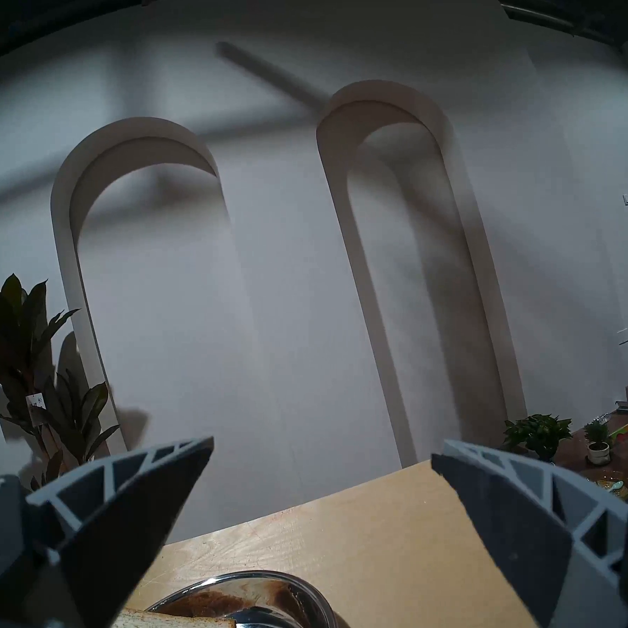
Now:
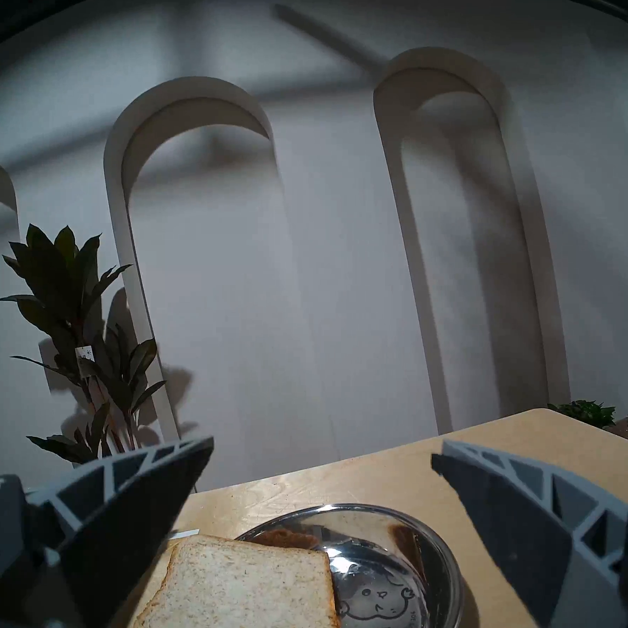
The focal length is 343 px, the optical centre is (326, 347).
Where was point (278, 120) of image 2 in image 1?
[223, 158]
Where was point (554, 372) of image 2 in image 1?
[509, 388]
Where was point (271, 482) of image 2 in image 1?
[201, 541]
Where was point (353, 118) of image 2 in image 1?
[297, 153]
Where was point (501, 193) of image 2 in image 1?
[446, 219]
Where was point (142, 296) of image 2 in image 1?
[93, 339]
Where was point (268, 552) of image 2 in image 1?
[175, 621]
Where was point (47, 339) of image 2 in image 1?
out of view
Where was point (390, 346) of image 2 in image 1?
[345, 375]
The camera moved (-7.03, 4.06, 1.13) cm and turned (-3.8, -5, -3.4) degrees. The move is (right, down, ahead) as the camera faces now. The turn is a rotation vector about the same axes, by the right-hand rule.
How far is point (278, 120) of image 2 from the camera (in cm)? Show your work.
Same point in image 1: (223, 158)
Lens distortion: too large to triangulate
Estimated depth ≈ 149.2 cm
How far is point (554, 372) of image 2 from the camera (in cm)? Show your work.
Same point in image 1: (509, 388)
Lens distortion: too large to triangulate
Estimated depth ≈ 181.4 cm
